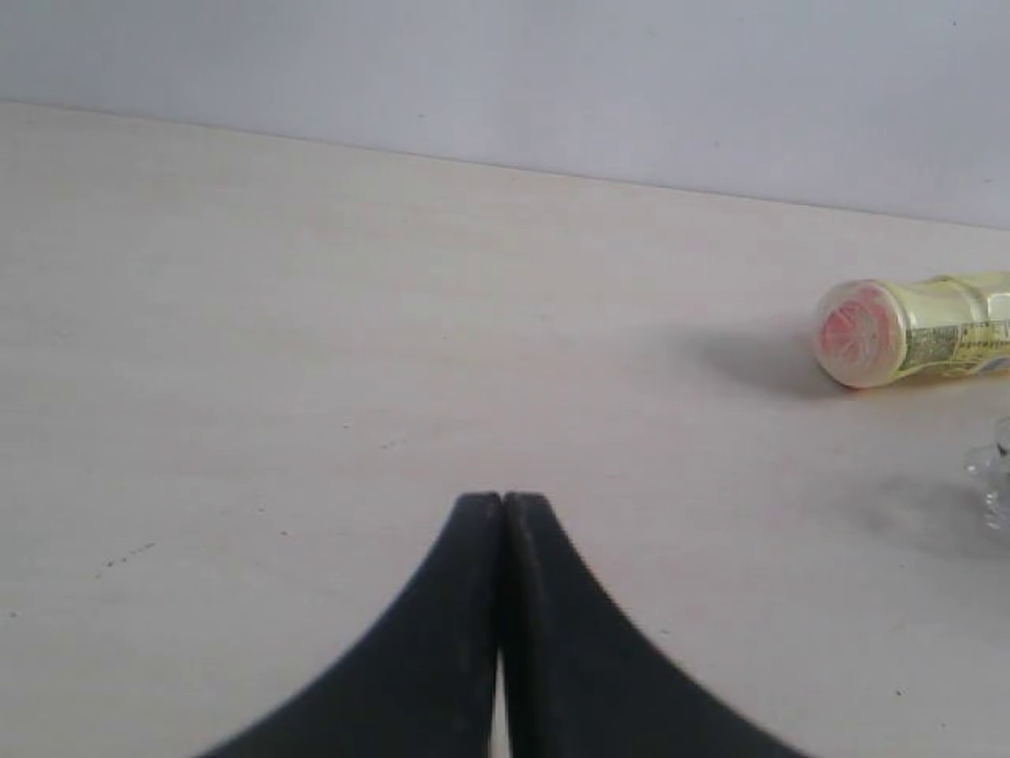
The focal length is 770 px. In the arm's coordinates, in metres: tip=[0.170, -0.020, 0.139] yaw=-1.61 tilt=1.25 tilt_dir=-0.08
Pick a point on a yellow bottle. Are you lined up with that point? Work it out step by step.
Yellow bottle: pixel (916, 330)
Where the gripper would land if it went straight down: below the image
Error right in the image ≈ 0.248 m
Error up in the image ≈ 0.268 m
Image right, in the arm's axes = (cos(yaw), sin(yaw)) = (cos(-1.61), sin(-1.61)) = (-0.039, -0.999)
Image up, in the arm's axes = (-sin(yaw), cos(yaw)) = (0.999, -0.039)
Move = error right · image right + error up · image up = 0.248 · (-0.039, -0.999) + 0.268 · (0.999, -0.039) = (0.258, -0.258) m
New position = tip + move = (0.170, -0.020) + (0.258, -0.258) = (0.428, -0.278) m
Length of the move = √(0.258² + (-0.258)²) = 0.365 m
Lined up (within 0.02 m)? 0.365 ≥ 0.02, so no
